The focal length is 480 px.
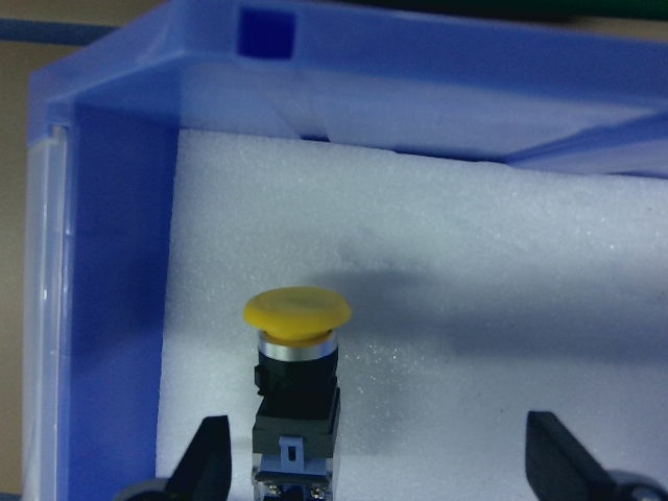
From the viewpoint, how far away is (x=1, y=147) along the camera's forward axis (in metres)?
0.230

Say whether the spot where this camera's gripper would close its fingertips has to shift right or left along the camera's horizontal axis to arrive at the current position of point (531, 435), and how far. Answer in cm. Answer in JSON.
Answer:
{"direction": "right", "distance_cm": 4.5}

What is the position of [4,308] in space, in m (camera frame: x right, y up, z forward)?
(-0.165, -0.029, 0.238)

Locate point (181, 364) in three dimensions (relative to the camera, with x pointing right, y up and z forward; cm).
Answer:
(-6.9, -5.0, 21.1)

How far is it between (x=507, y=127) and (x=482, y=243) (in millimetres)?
81

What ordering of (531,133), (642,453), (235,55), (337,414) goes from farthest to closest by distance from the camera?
(642,453)
(337,414)
(531,133)
(235,55)

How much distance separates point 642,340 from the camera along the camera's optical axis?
0.660 ft

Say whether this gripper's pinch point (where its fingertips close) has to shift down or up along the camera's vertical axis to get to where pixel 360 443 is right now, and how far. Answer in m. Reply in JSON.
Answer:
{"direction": "down", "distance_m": 0.026}

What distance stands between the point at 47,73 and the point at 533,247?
184 mm

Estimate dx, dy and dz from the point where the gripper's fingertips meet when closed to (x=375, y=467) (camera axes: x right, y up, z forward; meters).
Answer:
(0.004, -0.037, 0.052)

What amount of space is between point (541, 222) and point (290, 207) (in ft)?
0.337

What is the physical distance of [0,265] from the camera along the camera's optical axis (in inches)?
9.23

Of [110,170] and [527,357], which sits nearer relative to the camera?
[110,170]

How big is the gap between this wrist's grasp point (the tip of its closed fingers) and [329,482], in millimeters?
32

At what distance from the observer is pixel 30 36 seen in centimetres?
22.2

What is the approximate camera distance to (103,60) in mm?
117

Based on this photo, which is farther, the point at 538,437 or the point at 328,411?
the point at 328,411

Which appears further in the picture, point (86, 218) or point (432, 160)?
point (432, 160)

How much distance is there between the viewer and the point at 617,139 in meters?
0.120

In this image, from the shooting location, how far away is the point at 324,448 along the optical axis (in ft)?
0.560

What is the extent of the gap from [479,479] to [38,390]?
0.178 meters

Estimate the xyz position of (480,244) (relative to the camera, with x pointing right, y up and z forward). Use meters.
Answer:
(0.059, 0.002, 0.199)

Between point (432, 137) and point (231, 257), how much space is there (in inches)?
3.91

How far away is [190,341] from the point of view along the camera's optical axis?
21.0 centimetres

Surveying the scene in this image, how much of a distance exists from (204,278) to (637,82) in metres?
0.168

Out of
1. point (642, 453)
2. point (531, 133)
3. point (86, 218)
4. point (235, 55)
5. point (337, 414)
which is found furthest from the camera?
point (642, 453)

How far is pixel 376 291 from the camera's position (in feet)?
0.669
